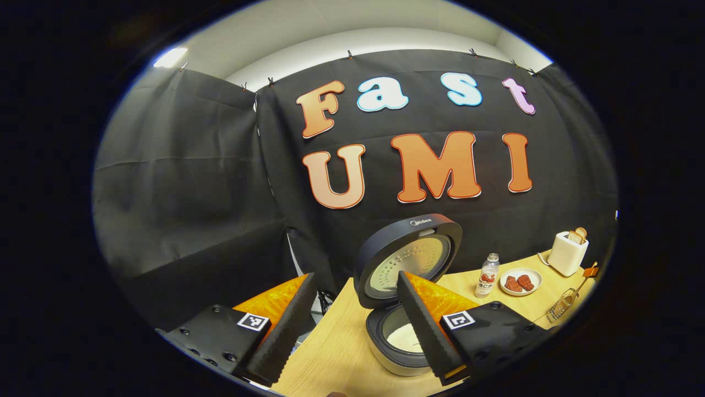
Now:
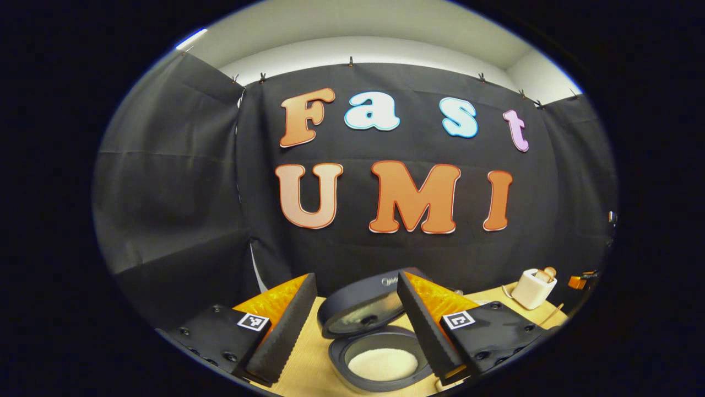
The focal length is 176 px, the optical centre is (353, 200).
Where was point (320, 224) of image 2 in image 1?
[351, 203]
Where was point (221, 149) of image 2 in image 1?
[248, 148]
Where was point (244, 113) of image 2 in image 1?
[262, 115]
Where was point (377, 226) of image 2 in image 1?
[405, 196]
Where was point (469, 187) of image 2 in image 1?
[487, 150]
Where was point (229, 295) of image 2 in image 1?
[268, 283]
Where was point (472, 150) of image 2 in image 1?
[481, 116]
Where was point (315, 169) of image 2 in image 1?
[339, 152]
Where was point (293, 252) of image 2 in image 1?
[329, 235]
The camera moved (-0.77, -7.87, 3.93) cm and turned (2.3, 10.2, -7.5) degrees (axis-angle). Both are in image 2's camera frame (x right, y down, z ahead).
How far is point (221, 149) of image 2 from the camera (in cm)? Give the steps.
Match in image 1: (248, 148)
Lens distortion: too large to triangulate
Depth ~ 63.7 cm
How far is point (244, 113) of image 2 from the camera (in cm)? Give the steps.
Match in image 1: (262, 115)
Lens distortion: too large to triangulate
Depth ~ 71.9 cm
